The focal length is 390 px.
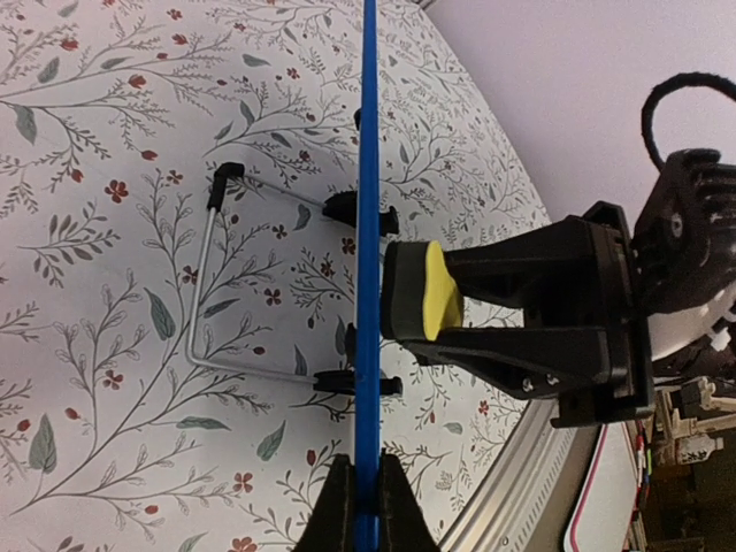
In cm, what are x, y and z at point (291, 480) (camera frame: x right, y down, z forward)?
(-5.0, 14.2, 23.8)

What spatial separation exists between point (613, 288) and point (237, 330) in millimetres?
223

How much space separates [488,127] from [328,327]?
0.55 m

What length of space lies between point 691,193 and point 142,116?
0.33 metres

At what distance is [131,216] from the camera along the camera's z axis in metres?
0.23

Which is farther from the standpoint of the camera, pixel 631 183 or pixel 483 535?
pixel 631 183

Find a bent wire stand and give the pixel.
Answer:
[205,260]

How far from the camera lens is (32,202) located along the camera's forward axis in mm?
183

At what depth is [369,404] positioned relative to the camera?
8.7 cm

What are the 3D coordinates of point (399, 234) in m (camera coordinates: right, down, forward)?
(0.036, -0.037, 0.396)

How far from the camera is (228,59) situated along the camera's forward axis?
1.069 ft

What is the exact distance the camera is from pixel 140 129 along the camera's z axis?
24.9cm

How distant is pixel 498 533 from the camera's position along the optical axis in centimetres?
34.3

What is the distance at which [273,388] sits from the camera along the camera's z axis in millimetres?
256

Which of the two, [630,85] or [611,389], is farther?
[630,85]

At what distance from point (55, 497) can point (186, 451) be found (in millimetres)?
88

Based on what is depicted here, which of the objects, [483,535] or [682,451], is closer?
[483,535]

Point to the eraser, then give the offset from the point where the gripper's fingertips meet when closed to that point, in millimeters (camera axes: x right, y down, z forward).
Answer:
[435, 292], offset (26, -44, 50)

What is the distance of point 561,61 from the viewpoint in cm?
63.8
